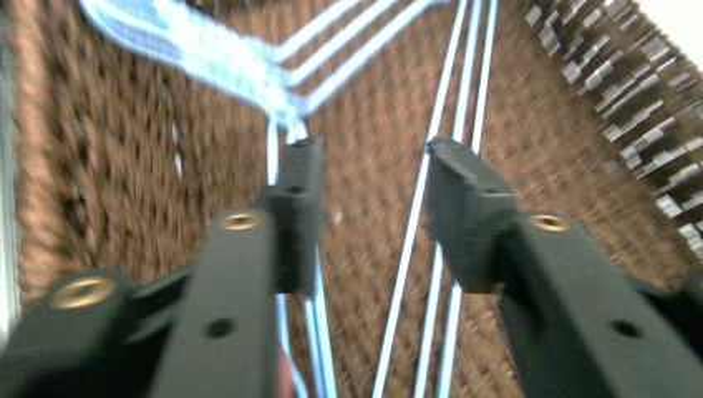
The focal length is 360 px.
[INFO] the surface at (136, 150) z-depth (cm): 15
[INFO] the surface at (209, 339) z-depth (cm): 5
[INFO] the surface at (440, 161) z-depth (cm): 10
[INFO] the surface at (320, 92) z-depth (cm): 23
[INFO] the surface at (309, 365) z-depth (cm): 17
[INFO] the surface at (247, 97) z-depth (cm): 22
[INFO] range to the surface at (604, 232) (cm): 20
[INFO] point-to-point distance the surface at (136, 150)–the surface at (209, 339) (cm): 12
